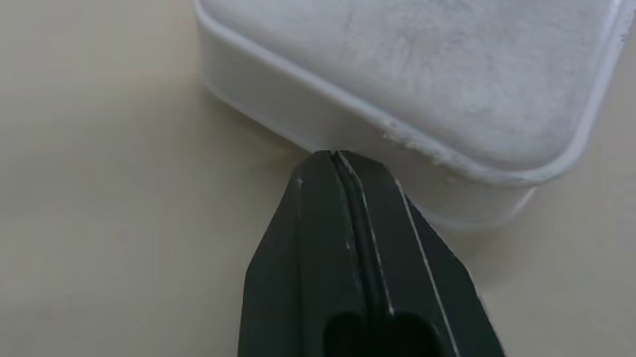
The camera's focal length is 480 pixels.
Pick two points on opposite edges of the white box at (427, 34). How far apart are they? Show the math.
Actual size ≈ 9.0 cm
Edge pixels: (201, 34), (625, 34)
Size in pixels = 625 - 201 = 424 px
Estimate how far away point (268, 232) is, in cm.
7.2
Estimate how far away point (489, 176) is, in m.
0.079
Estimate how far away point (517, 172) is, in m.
0.079
